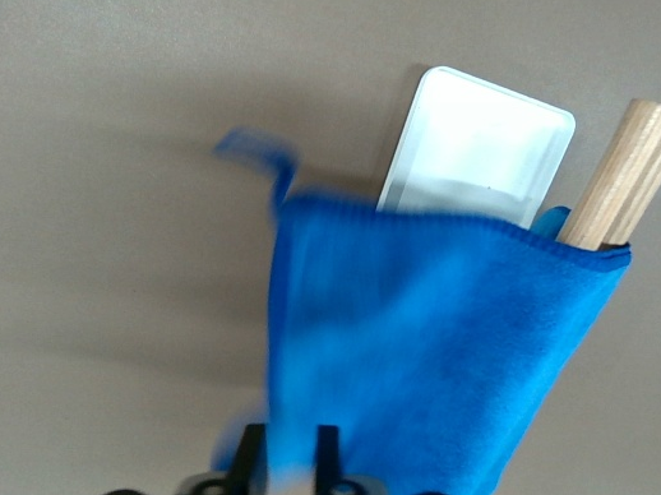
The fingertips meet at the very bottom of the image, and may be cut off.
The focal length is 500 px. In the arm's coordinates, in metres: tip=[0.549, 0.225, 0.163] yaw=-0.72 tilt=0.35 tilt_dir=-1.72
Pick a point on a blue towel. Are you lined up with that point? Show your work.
Blue towel: pixel (433, 333)
Spot straight below the gripper: (252, 287)
Offset right in the image ≈ 0.076 m
Offset up in the image ≈ 0.012 m (measured parallel to the ground, though from here the point appears below the landing spot)
Image right, in the arm's axes = (cos(yaw), sin(yaw)) = (cos(-0.72), sin(-0.72)) = (0.752, -0.659)
Image up, in the arm's axes = (-sin(yaw), cos(yaw)) = (0.659, 0.752)
Move = offset right · image right + offset up · image up = 0.076 · (0.752, -0.659) + 0.012 · (0.659, 0.752) = (0.065, -0.041) m
New position = tip + move = (0.549, 0.225) + (0.065, -0.041) = (0.614, 0.184) m
Length of the move = √(0.065² + (-0.041)²) = 0.077 m
Lined up (within 0.02 m)? 0.077 ≥ 0.02, so no
